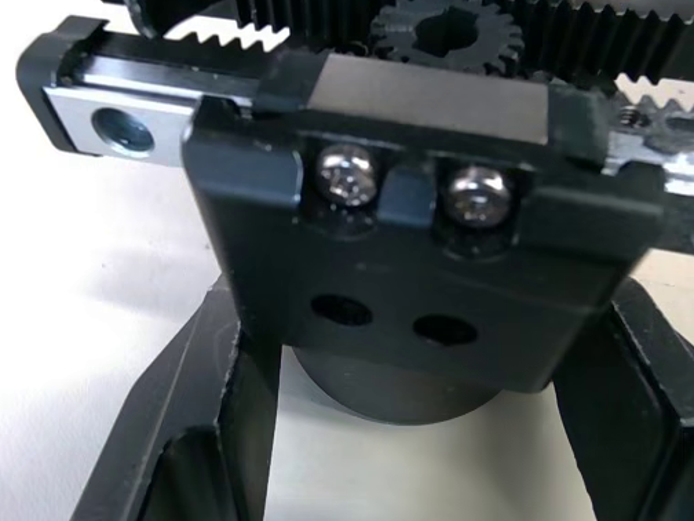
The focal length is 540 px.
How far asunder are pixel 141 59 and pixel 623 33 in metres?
0.057

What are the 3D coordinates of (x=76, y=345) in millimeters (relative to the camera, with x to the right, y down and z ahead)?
(-50, 16, 101)

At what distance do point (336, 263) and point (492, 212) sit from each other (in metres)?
0.016

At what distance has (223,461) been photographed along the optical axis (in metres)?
0.062

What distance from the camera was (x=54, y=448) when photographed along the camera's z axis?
92 mm

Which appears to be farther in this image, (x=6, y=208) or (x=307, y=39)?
(x=6, y=208)

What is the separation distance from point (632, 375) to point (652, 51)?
0.040 metres

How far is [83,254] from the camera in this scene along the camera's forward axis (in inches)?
4.38

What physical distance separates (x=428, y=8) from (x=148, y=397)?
55 millimetres

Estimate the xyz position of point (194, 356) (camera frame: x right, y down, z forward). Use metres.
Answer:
(-0.018, 0.012, 0.066)

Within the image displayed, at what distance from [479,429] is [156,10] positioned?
79mm

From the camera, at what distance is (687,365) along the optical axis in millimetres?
62

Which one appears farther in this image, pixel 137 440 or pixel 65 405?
pixel 65 405

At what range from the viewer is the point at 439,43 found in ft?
0.206

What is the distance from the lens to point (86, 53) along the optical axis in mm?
61

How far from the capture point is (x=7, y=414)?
9.5cm

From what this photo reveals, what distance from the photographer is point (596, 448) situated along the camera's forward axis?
0.234 feet

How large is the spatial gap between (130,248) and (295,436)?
5.1cm

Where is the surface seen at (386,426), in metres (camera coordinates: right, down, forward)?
(0.007, 0.028, 0.093)

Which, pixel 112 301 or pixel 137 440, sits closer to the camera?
pixel 137 440

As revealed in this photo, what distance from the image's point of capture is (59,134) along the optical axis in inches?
2.45
